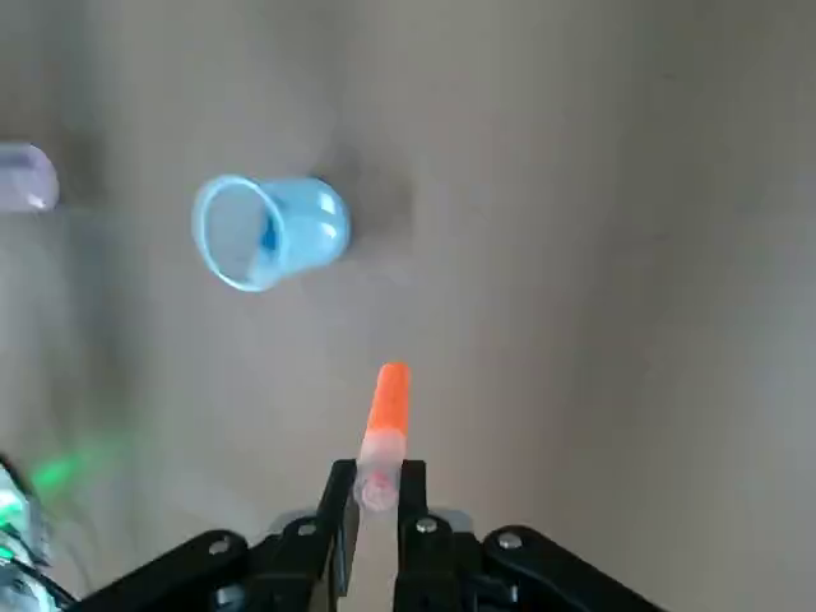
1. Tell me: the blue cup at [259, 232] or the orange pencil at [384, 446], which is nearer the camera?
the orange pencil
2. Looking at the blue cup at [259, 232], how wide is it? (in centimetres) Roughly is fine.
8 centimetres
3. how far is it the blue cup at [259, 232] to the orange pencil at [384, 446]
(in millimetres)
298 millimetres
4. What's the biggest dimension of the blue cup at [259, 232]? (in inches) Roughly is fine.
5 inches
